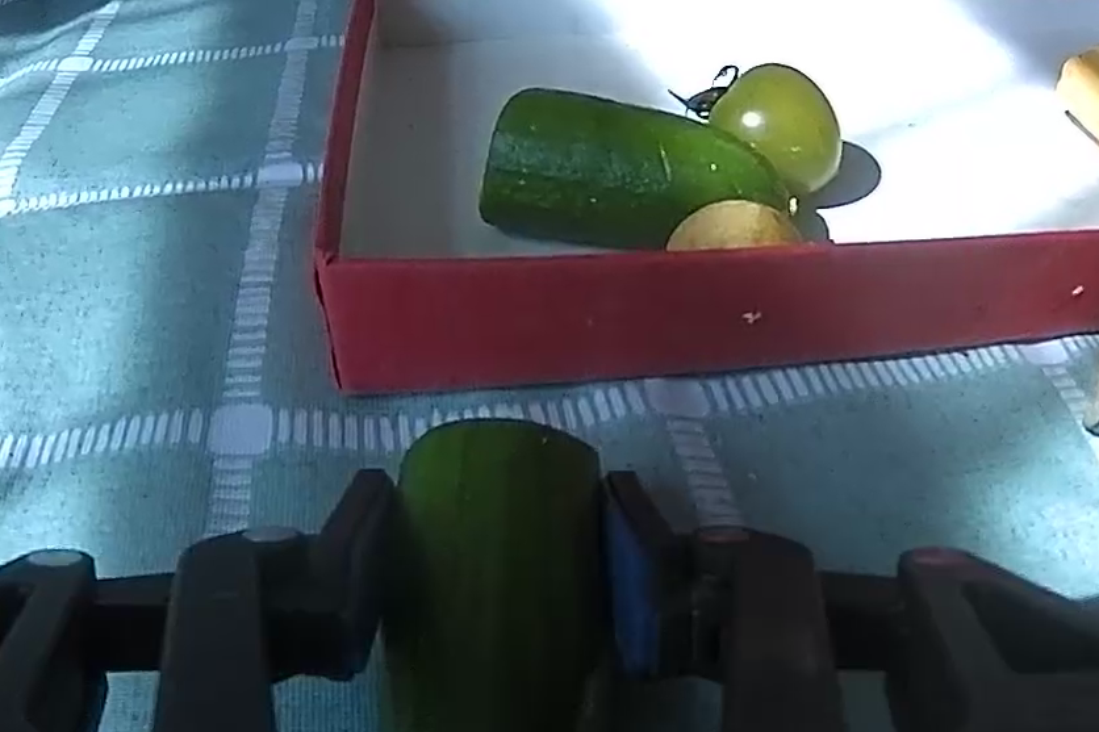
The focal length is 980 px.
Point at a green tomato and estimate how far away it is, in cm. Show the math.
Position in the image: (776, 109)
Edges: (734, 80), (839, 164)
Apparent size = √((839 − 734)² + (164 − 80)²) = 134 px
Actual size ≈ 3.4 cm
Depth = focal length × actual size ÷ apparent size = 980 × 3.4 ÷ 134 = 24.9 cm
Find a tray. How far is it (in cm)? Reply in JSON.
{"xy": [1016, 270], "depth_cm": 18.6}
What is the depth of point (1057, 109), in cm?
29.6
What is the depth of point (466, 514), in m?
0.129
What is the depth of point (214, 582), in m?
0.087
